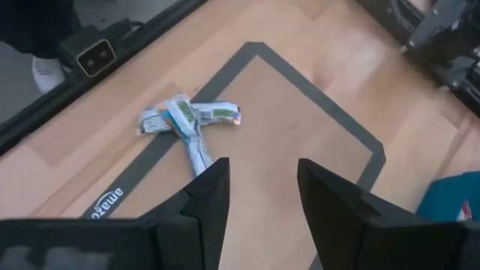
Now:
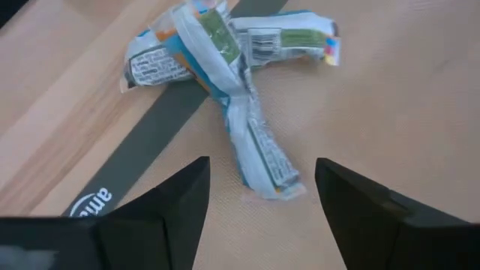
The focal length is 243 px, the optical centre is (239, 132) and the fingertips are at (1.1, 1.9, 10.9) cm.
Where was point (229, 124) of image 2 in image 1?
[189, 150]
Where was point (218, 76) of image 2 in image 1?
[185, 128]
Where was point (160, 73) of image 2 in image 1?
[157, 127]
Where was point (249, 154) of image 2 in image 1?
[198, 163]
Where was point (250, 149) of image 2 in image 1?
[199, 160]
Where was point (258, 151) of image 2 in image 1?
[203, 162]
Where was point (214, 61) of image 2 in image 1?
[183, 122]
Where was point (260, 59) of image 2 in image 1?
[204, 121]
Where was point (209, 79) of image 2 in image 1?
[180, 130]
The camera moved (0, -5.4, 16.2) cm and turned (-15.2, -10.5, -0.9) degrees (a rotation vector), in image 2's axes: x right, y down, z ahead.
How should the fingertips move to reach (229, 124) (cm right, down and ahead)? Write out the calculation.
Same point in image 1: (189, 150)
Lens distortion: small
Corrected for the turn = (189, 150) rotated by (15.2, 10.5, 0.9) degrees = (234, 85)
Disparity in y = 85 - 124 = -39 px
Pixels from centre = 85 - 132 = -47 px
Depth = (focal length * move down - pixels from centre * move ahead) / disparity = (243 * (-5.4) - (-47) * 16.2) / (-39) = (-1312.2 - (-761.4)) / (-39) = -550.8 / (-39) = 14.1 cm
Right of the camera = (x - centre x) * depth / focal length = (229 - 239) * 14.1 / 243 = -0.6 cm
Down from the camera = (y - centre y) * depth / focal length = (124 - 132) * 14.1 / 243 = -0.5 cm
Offset = (right, down, depth) - fingertips = (-0.6, -0.5, 14.1) - (1.1, 1.9, 10.9) = (-1.7, -2.4, 3.2) cm
Between the fingers? no
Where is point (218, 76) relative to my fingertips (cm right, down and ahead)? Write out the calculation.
Same point in image 1: (185, 128)
Lens distortion: small
Corrected for the turn = (185, 128) rotated by (15.2, 10.5, 0.9) degrees = (230, 62)
Disparity in y = 62 - 76 = -14 px
Pixels from centre = 62 - 132 = -70 px
Depth = (focal length * move down - pixels from centre * move ahead) / disparity = (243 * (-5.4) - (-70) * 16.2) / (-14) = (-1312.2 - (-1134)) / (-14) = -178.2 / (-14) = 12.7 cm
Right of the camera = (x - centre x) * depth / focal length = (218 - 239) * 12.7 / 243 = -1.1 cm
Down from the camera = (y - centre y) * depth / focal length = (76 - 132) * 12.7 / 243 = -2.9 cm
Offset = (right, down, depth) - fingertips = (-1.1, -2.9, 12.7) - (1.1, 1.9, 10.9) = (-2.2, -4.8, 1.8) cm
Between the fingers? no
